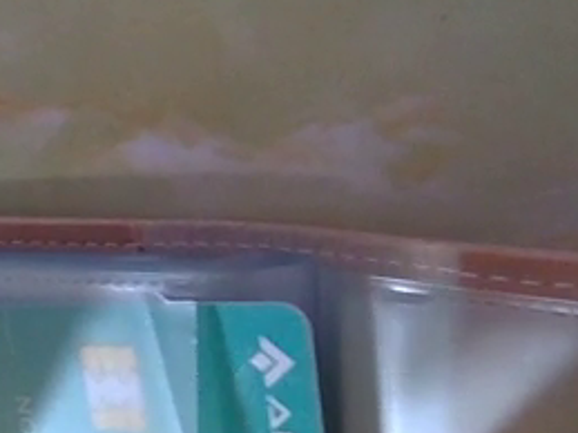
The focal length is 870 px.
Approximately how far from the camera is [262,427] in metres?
0.09

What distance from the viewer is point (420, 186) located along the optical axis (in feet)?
0.32

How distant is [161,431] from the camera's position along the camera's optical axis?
101mm

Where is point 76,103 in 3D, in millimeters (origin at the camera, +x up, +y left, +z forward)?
(14, 28, 113)

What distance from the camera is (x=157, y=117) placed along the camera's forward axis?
0.11 meters

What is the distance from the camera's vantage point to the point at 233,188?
106 millimetres

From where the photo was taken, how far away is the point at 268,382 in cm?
9.2

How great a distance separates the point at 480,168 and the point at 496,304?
0.01 meters

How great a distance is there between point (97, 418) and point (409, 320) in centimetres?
4.0

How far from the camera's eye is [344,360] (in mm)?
100

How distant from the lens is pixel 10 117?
0.12 meters

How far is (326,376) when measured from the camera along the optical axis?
3.98 inches

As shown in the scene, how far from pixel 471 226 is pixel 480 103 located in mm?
13

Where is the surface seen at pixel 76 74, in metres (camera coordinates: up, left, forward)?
(0.018, 0.027, 0.113)

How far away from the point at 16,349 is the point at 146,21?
0.04 m

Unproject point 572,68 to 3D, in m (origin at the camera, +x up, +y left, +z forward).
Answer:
(0.014, -0.027, 0.088)

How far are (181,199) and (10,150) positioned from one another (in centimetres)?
2.8
